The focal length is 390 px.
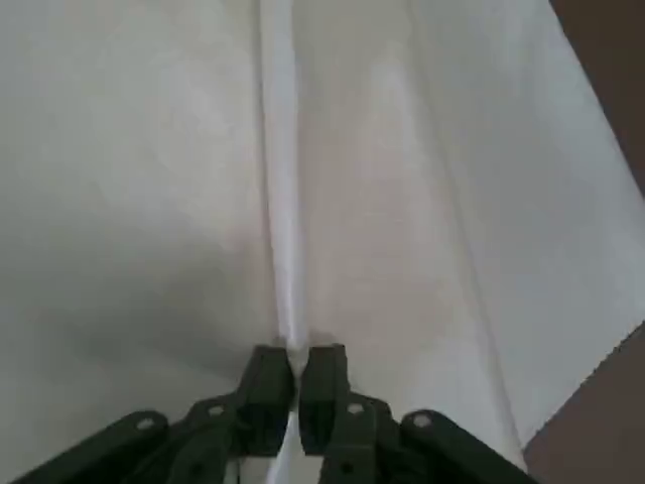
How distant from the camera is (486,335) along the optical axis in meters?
0.203

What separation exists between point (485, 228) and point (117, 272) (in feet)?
0.555

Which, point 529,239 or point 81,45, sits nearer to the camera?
point 81,45

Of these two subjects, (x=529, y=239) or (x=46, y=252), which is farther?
(x=529, y=239)

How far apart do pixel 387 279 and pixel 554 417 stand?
140 millimetres

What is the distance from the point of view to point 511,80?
197 millimetres

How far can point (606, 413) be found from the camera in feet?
0.780

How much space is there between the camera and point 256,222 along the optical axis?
16.2cm

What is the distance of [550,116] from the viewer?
8.13 inches

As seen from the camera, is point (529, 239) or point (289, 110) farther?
point (529, 239)

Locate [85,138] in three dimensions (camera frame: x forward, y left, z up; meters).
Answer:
(0.140, 0.087, 0.039)

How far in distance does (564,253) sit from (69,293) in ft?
0.789

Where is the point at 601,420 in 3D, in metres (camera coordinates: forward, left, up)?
(0.237, -0.169, -0.107)

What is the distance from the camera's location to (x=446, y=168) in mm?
188

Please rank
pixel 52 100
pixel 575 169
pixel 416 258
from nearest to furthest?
pixel 52 100 → pixel 416 258 → pixel 575 169

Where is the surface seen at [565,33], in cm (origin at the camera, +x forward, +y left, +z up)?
(20.6, -12.8, 11.3)

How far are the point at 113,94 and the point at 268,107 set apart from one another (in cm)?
5.7

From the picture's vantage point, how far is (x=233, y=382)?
0.533 ft

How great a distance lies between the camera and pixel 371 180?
177mm

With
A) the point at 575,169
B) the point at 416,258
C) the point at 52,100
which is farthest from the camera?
the point at 575,169

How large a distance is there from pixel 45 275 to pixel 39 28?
0.281 ft

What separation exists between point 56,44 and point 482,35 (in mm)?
182

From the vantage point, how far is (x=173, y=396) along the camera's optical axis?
15.6cm
